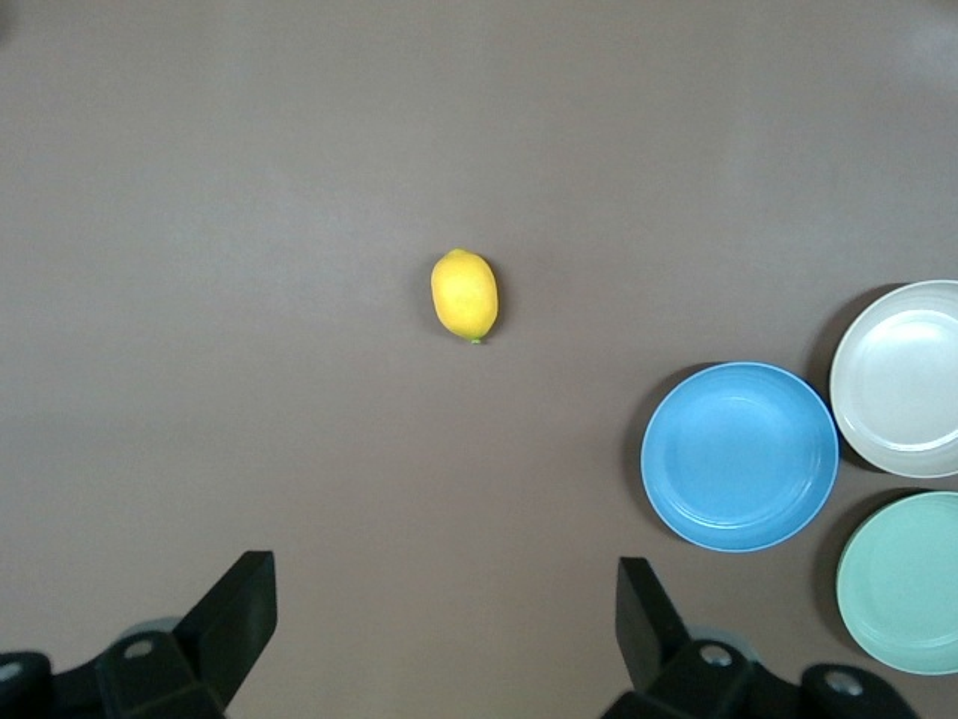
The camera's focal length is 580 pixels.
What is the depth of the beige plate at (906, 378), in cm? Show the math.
True span ≈ 17.9 cm
Opposite edges: (893, 291), (893, 472)
Span in the image = 472 − 291 = 181 px
Distance = focal length × true span ÷ span in the image = 580 × 17.9 ÷ 181 = 57.4 cm
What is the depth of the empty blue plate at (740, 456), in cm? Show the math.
True span ≈ 19.1 cm
Opposite edges: (641, 457), (838, 457)
Span in the image = 838 − 641 = 197 px
Distance = focal length × true span ÷ span in the image = 580 × 19.1 ÷ 197 = 56.2 cm
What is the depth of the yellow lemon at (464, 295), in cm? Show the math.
True span ≈ 8.7 cm
Opposite edges: (464, 249), (464, 339)
Span in the image = 339 − 249 = 90 px
Distance = focal length × true span ÷ span in the image = 580 × 8.7 ÷ 90 = 56.1 cm
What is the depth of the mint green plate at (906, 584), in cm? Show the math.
True span ≈ 16.9 cm
Opposite edges: (896, 501), (896, 668)
Span in the image = 668 − 501 = 167 px
Distance = focal length × true span ÷ span in the image = 580 × 16.9 ÷ 167 = 58.7 cm
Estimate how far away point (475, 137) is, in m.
0.583
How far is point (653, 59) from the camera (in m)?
0.567
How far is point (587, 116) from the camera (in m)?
0.576
